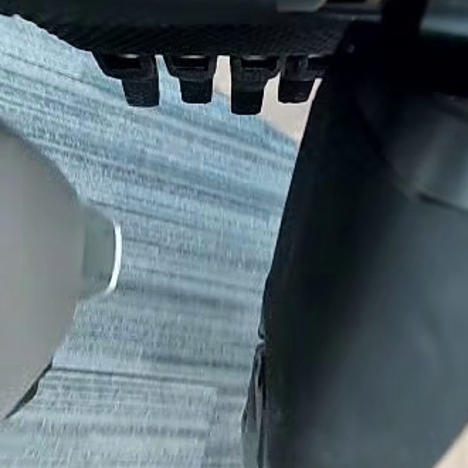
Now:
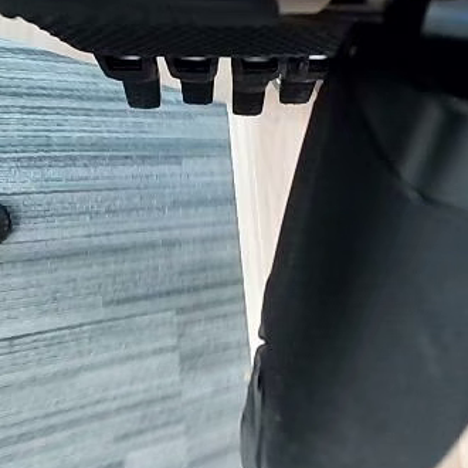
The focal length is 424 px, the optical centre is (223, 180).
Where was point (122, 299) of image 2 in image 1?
[164, 357]
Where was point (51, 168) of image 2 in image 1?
[136, 183]
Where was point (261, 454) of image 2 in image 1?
on the gripper
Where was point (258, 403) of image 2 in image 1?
on the gripper
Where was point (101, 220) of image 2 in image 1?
[169, 257]
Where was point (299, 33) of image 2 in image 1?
on the gripper
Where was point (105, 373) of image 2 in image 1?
[119, 442]
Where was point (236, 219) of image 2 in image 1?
hidden
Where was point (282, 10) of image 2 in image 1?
on the gripper
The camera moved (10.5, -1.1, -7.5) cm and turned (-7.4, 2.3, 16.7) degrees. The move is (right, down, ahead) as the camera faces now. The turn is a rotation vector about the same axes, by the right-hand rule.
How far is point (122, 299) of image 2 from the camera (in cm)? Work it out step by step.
In image 1: (164, 357)
Lens distortion: small
Without the rotation = (164, 357) rotated by (7.4, -2.3, -16.7) degrees = (193, 308)
Shift in x = 193 - 122 = 71 px
Pixels from centre = 193 - 223 = -30 px
Depth = (focal length × move right - pixels from centre × move ahead) / shift = (424 × 10.5 - (-30) × (-7.5)) / 71 = (4452 - 225) / 71 = 4227 / 71 = 59.5 cm
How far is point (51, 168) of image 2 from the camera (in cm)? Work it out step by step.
In image 1: (136, 183)
Lens distortion: small
Without the rotation = (136, 183) rotated by (7.4, -2.3, -16.7) degrees = (115, 156)
Shift in x = 115 - 51 = 64 px
Pixels from centre = 115 - 223 = -108 px
Depth = (focal length × move right - pixels from centre × move ahead) / shift = (424 × 10.5 - (-108) × (-7.5)) / 64 = (4452 - 810) / 64 = 3642 / 64 = 56.9 cm
